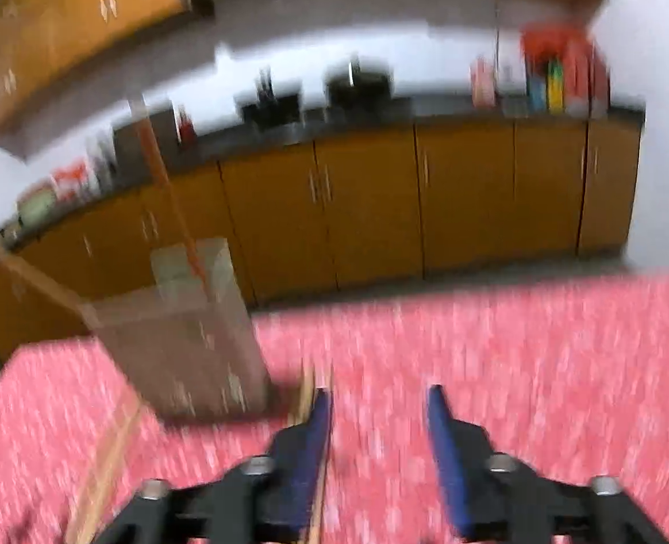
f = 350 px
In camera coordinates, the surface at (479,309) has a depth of 0.380 m.
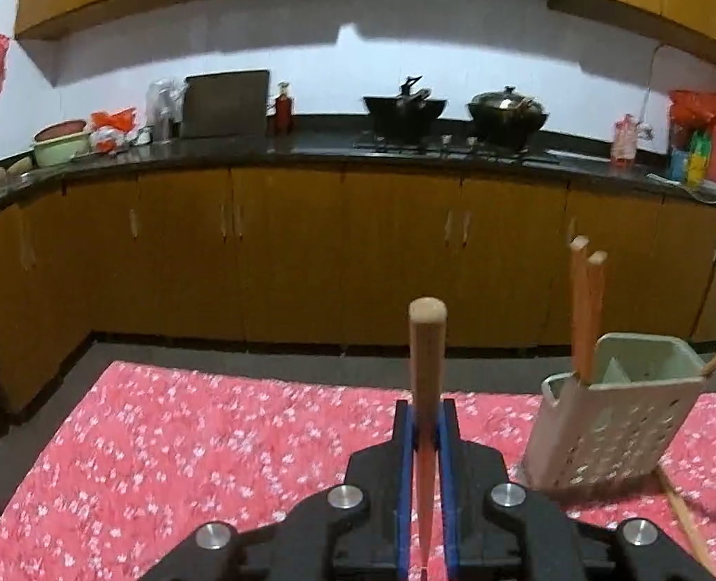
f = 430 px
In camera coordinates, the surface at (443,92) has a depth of 1.689 m.
